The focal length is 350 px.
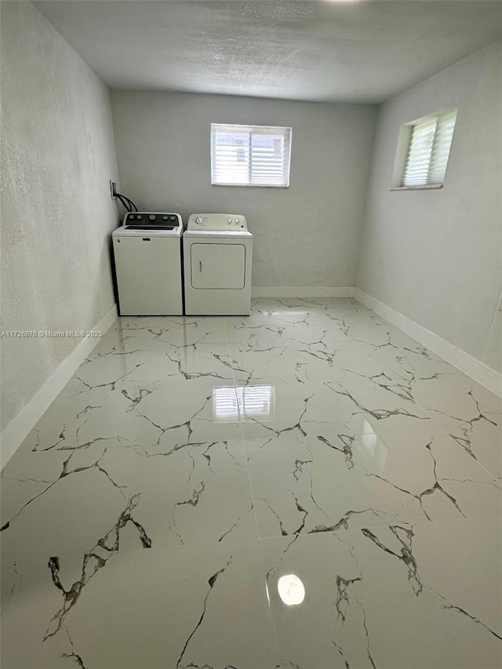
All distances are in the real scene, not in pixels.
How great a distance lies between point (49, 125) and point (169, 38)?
0.93m

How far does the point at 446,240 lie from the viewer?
106 inches

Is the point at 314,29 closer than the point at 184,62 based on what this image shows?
Yes

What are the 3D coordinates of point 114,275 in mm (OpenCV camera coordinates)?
(-1351, -584, 3430)

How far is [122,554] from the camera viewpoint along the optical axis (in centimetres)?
121

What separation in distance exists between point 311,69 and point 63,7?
1681mm

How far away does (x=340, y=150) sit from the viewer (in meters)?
3.80

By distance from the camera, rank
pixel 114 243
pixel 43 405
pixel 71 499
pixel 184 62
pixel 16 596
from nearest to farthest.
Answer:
1. pixel 16 596
2. pixel 71 499
3. pixel 43 405
4. pixel 184 62
5. pixel 114 243

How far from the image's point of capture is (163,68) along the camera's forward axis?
2707 millimetres

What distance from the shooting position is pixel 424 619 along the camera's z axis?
3.45 feet

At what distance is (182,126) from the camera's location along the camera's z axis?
3523mm

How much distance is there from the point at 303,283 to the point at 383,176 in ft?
4.68

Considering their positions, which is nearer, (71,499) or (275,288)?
(71,499)

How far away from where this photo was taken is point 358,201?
158 inches

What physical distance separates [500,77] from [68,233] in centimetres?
296

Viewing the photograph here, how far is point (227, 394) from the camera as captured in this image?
2.19 metres

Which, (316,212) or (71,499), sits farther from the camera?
(316,212)

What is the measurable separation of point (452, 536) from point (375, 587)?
41 centimetres

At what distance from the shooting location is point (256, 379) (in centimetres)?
238

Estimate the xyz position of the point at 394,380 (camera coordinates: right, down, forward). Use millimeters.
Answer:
(1007, 324, 2416)

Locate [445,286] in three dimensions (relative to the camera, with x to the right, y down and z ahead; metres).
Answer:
(1.54, -0.38, 2.72)

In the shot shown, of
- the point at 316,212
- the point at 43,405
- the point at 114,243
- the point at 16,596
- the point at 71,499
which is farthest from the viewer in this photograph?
the point at 316,212

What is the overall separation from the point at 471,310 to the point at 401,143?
1888 mm
